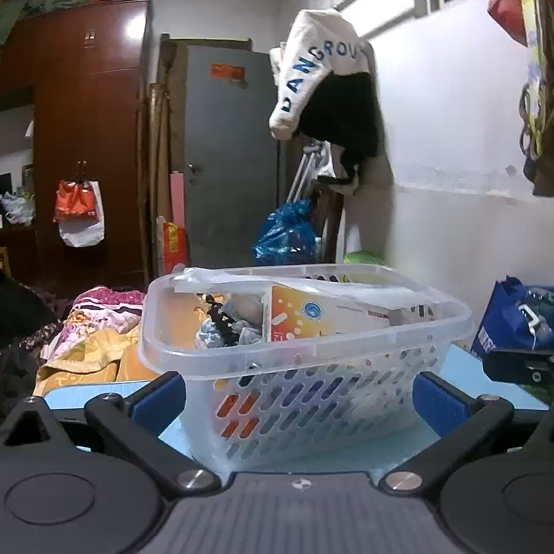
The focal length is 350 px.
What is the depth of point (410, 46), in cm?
104.1
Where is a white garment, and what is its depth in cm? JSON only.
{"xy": [323, 44], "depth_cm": 112.8}
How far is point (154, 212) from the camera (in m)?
2.363
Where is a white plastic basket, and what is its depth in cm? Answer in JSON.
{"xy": [260, 404], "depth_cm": 24.4}
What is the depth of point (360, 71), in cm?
127.4
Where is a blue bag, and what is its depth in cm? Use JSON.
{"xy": [286, 239], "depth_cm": 164.9}
